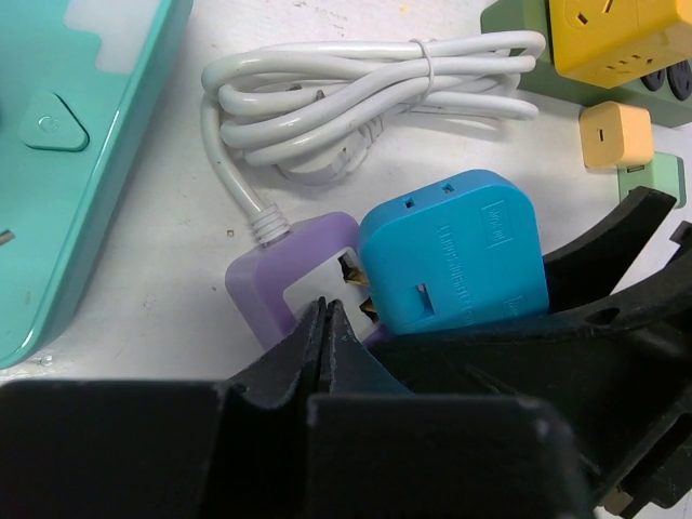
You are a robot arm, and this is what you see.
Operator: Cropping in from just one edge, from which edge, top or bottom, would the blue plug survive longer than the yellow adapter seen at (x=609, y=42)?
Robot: top
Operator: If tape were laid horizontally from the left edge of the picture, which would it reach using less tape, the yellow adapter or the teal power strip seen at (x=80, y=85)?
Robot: the teal power strip
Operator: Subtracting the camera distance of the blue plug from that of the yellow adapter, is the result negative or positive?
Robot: positive
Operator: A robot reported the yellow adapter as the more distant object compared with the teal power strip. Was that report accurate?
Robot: yes
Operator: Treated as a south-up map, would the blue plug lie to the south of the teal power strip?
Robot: no
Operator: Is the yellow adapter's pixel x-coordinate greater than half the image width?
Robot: yes
